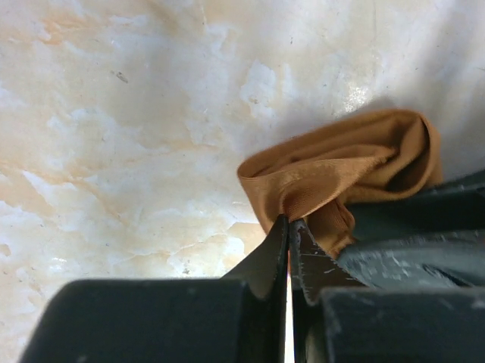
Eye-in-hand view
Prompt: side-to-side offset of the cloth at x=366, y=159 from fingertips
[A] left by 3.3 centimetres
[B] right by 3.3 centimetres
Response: B

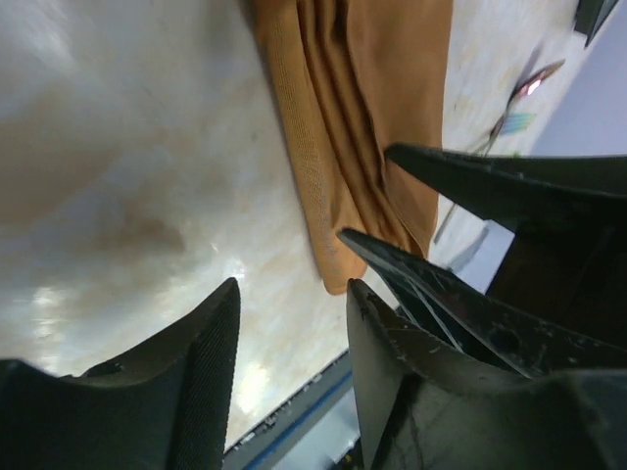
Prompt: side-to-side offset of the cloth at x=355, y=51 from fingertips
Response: Right by 2.0 centimetres.

